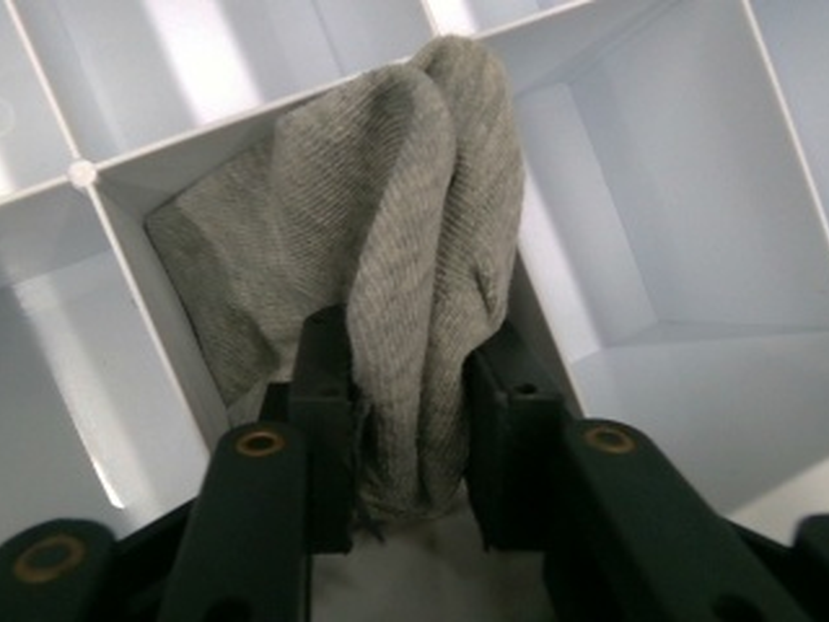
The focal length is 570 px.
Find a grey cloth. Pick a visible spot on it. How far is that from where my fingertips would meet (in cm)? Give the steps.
Where the fingertips would meet: at (401, 343), depth ≈ 11.2 cm
Grey cloth: at (358, 213), depth ≈ 7.9 cm
Forward = object depth − fingertip depth = 7.9 − 11.2 = -3.3 cm
Right of the fingertips ≈ -0.9 cm
Down from the fingertips ≈ -2.0 cm
Distance = √(forward² + right² + down²) = √((-3.3)² + (-0.9)² + (-2.0)²) = 4.0 cm
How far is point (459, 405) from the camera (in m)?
0.07
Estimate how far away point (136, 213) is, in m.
0.09
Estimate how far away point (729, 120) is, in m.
0.11
